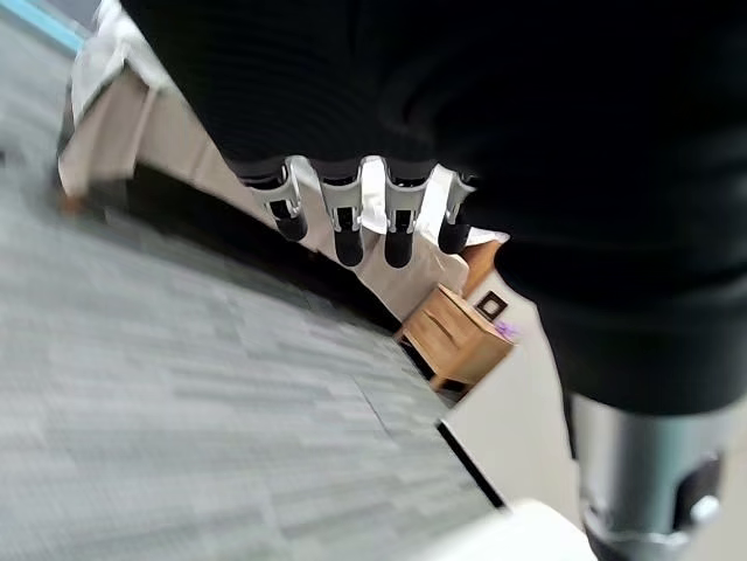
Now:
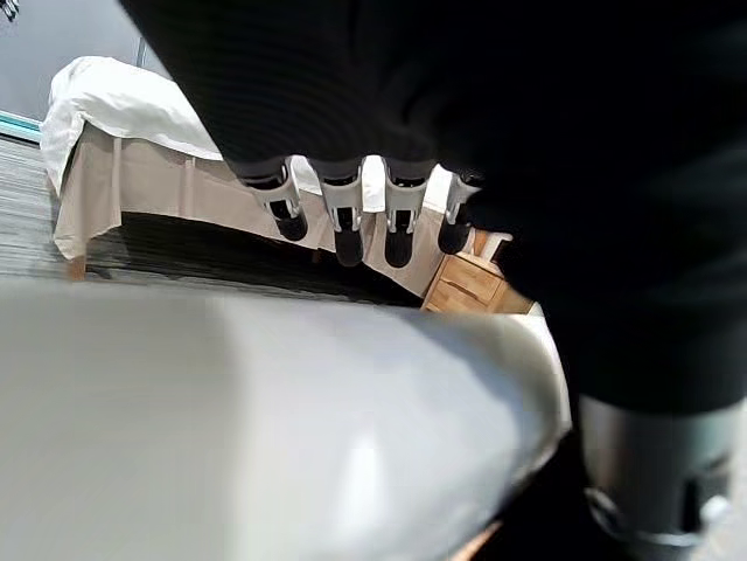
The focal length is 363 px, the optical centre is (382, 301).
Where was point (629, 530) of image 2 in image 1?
on the gripper
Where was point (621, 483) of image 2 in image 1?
on the gripper
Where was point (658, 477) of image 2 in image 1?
on the gripper
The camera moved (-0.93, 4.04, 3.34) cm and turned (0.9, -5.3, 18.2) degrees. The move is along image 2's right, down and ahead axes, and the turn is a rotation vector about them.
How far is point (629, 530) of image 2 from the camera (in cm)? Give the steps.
Match in image 1: it moves with the camera, so can't triangulate
Depth by eye: about 6.5 cm
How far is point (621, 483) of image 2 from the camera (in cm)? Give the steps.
Match in image 1: it moves with the camera, so can't triangulate
Depth by eye: about 6.3 cm
